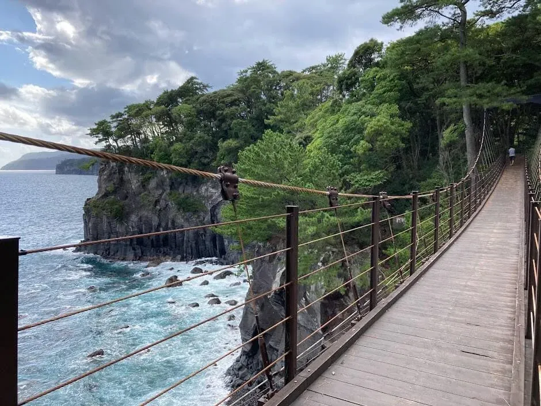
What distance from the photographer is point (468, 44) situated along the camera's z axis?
14.1 meters

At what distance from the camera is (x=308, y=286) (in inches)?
478

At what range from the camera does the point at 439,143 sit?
1634 cm

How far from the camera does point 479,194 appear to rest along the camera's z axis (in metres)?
10.6

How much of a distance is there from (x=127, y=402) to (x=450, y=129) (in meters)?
15.1

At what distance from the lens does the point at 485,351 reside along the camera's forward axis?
2586 mm

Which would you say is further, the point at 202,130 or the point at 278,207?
the point at 202,130

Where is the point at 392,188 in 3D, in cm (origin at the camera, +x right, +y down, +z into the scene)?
(527, -62, 1634)

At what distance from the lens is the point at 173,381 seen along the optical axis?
13.0m

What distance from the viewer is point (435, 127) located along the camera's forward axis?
18422 mm

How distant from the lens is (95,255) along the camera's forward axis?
32625mm

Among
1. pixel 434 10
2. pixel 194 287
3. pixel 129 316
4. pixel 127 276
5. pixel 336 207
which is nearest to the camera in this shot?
pixel 336 207

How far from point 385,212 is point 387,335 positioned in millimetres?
13290

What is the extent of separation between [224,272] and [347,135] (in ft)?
41.6

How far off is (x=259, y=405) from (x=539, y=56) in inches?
702

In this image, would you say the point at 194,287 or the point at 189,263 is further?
the point at 189,263

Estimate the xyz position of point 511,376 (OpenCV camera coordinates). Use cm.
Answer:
(142, 102, 223)

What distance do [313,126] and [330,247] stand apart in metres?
10.8

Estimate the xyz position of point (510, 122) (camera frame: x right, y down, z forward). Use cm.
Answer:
(1298, -433, 2055)

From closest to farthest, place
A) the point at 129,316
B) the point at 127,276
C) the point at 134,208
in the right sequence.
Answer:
the point at 129,316
the point at 127,276
the point at 134,208

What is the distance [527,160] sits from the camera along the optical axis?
18.6 meters

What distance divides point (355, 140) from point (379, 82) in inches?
126

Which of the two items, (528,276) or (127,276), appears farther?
(127,276)
